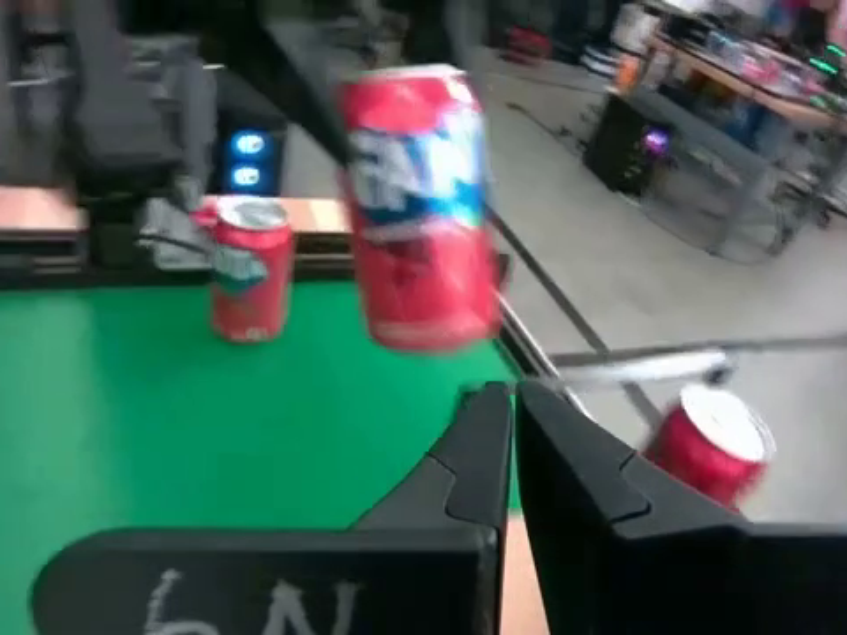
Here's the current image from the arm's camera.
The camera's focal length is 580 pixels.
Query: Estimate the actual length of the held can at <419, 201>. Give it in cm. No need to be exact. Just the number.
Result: 12
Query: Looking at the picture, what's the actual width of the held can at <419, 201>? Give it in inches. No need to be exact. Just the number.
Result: 2
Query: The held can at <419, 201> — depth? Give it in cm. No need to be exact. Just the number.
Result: 23
